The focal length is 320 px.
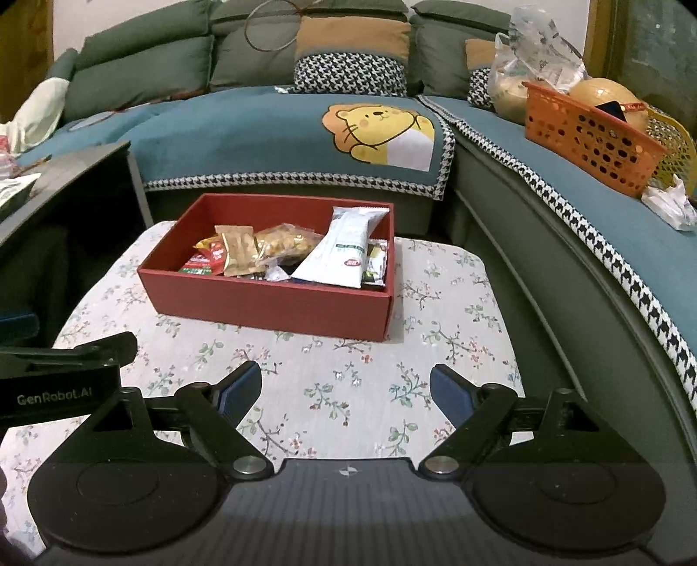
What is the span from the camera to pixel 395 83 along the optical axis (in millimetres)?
807

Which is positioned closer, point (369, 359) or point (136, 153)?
point (369, 359)

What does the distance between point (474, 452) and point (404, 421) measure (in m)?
0.230

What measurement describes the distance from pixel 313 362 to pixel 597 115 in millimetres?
555

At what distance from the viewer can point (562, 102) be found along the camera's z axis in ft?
1.308

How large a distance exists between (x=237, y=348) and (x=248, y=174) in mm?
424

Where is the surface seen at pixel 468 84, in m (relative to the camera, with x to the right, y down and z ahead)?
(0.407, -0.699, 0.871)

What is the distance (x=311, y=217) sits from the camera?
446 mm

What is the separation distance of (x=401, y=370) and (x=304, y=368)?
0.317ft

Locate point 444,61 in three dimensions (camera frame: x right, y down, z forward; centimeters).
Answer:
(32.8, -78.5, 86.2)

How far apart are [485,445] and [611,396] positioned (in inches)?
12.27

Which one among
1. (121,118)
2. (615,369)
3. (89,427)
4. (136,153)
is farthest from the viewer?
(121,118)

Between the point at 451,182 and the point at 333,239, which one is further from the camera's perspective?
the point at 451,182

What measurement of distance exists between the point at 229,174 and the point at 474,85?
0.728m

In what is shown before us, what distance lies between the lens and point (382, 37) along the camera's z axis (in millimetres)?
779

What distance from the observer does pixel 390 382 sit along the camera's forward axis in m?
0.305

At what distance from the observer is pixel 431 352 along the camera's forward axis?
331 mm

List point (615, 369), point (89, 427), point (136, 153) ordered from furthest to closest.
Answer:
point (136, 153), point (615, 369), point (89, 427)

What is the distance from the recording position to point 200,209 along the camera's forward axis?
16.83 inches

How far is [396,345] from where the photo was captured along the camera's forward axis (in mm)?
338

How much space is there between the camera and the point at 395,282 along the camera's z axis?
1.340ft

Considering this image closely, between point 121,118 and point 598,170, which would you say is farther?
point 121,118

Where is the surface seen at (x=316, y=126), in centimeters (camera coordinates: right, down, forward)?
(-5.9, -32.4, 57.3)
